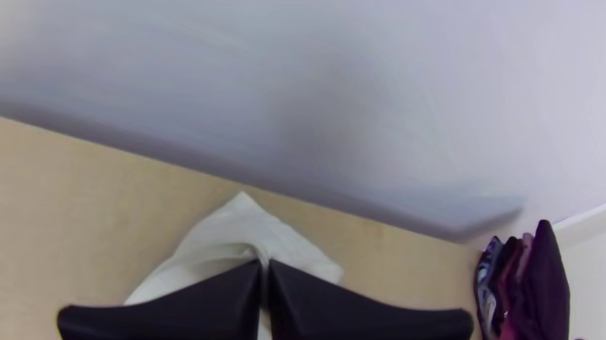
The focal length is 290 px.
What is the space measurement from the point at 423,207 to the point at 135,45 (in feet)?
1.556

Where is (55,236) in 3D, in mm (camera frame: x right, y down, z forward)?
(-203, 52, 172)

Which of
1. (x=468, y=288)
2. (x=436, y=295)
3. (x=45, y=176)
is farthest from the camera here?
(x=468, y=288)

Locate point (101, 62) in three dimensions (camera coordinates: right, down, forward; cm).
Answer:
(-17.3, -10.0, 19.9)

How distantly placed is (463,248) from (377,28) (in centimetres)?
47.9

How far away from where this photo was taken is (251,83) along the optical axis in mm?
244

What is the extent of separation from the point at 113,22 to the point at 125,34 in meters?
0.015

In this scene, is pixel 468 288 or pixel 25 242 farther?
pixel 468 288

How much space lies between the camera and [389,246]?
1.242 ft

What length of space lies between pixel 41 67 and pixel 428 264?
22.28 inches

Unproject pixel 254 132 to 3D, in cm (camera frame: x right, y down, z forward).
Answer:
(-4.9, -4.0, 29.9)

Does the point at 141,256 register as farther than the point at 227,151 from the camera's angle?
No

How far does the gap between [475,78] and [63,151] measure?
0.387m

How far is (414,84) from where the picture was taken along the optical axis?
0.807 feet

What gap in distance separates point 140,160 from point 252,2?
17.3cm

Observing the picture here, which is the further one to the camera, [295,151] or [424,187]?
[424,187]

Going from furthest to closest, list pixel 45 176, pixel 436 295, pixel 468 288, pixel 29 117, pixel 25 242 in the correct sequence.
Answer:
pixel 468 288, pixel 436 295, pixel 29 117, pixel 45 176, pixel 25 242

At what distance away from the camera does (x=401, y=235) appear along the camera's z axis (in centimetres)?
40.2

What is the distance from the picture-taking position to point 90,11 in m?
0.153

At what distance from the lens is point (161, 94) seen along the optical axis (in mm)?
242

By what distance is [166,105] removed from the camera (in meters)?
0.256

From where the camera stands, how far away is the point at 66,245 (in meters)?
0.175

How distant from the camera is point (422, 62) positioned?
222 millimetres
